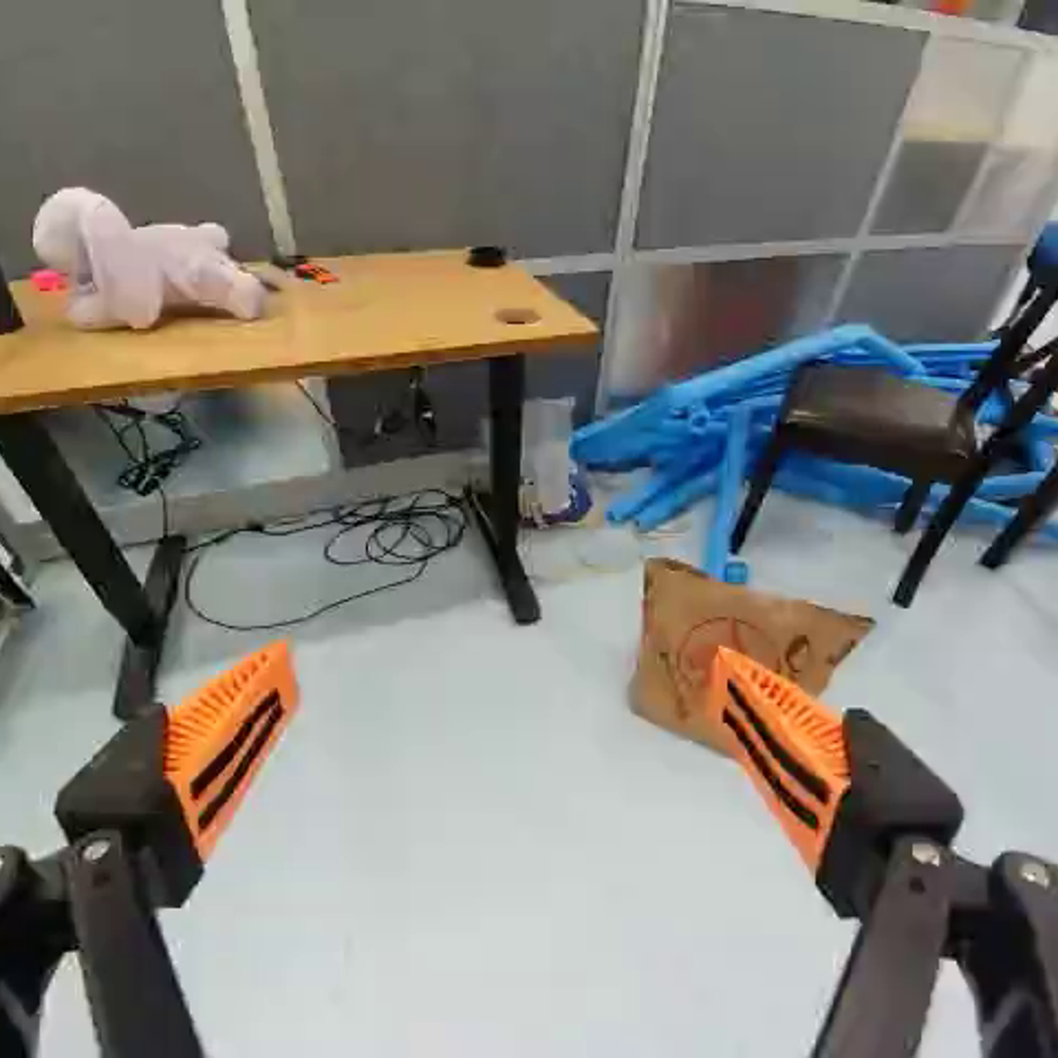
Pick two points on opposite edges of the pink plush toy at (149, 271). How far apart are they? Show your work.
True size: about 16.8 cm
Opposite edges: (134, 327), (163, 223)
Size in the image = sqrt((163 - 134)^2 + (327 - 223)^2) = 108 px
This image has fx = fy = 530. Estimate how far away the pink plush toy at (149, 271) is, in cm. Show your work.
Depth = focal length * true size / size in the image = 530 * 16.8 / 108 = 82.4 cm
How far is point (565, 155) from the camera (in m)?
1.24
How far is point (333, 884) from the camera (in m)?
0.87
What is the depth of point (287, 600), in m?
1.36
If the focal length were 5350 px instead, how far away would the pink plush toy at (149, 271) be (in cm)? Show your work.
Depth = focal length * true size / size in the image = 5350 * 16.8 / 108 = 832.2 cm
